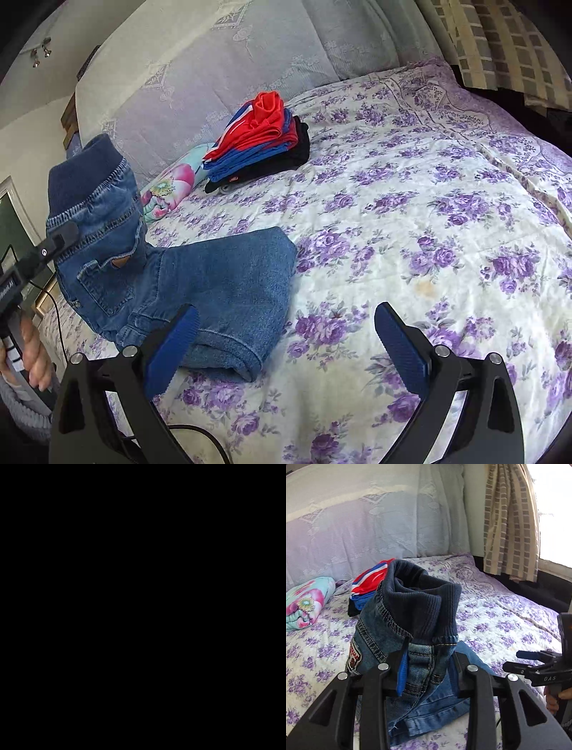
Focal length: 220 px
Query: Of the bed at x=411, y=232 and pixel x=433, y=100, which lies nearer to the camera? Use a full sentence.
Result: Looking at the bed at x=411, y=232 and pixel x=433, y=100, the camera sits closer to the bed at x=411, y=232.
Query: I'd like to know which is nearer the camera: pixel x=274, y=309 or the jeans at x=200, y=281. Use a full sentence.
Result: Of pixel x=274, y=309 and the jeans at x=200, y=281, the shallower in depth is pixel x=274, y=309.
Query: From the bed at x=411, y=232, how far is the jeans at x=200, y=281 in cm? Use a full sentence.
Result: Measured point to point, the bed at x=411, y=232 and the jeans at x=200, y=281 are 21.7 centimeters apart.
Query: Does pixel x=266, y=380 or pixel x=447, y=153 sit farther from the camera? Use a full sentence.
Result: Between pixel x=447, y=153 and pixel x=266, y=380, the one that lies farther from the camera is pixel x=447, y=153.
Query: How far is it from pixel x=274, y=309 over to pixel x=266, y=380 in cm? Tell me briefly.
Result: The straight-line distance between pixel x=274, y=309 and pixel x=266, y=380 is 5.5 centimeters.
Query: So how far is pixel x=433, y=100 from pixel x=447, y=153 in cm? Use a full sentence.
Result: A straight line from pixel x=433, y=100 to pixel x=447, y=153 would be 33.7 centimeters long.
